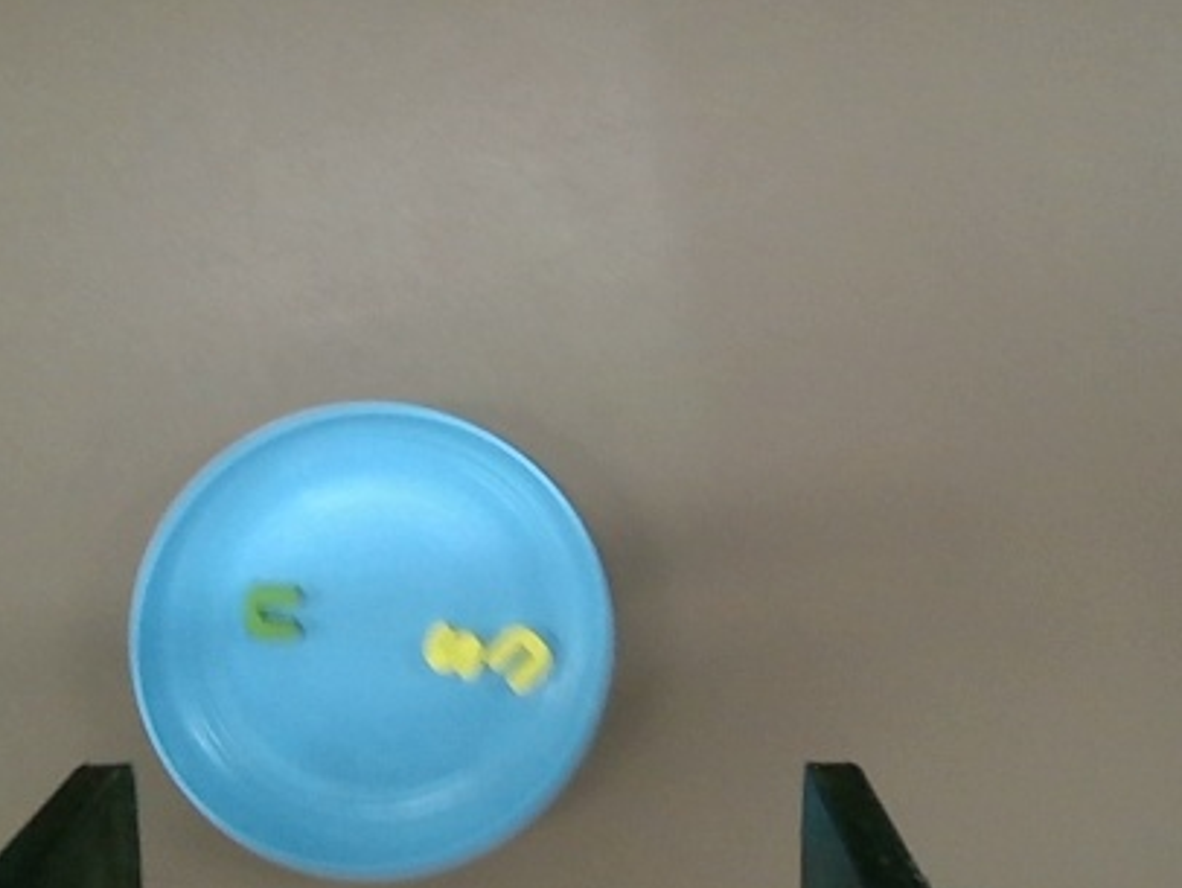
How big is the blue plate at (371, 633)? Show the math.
True size ≈ 19.9 cm
Edges: (132, 641), (612, 641)
Size in pixels = 612 - 132 = 480 px
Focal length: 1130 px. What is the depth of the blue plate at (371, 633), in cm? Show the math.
Depth = focal length × true size / size in pixels = 1130 × 19.9 / 480 = 46.8 cm
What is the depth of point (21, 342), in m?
0.478
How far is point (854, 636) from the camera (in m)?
0.512
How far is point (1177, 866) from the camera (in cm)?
52.5
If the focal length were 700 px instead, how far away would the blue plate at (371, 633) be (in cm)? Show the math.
Depth = focal length × true size / size in pixels = 700 × 19.9 / 480 = 29.0 cm
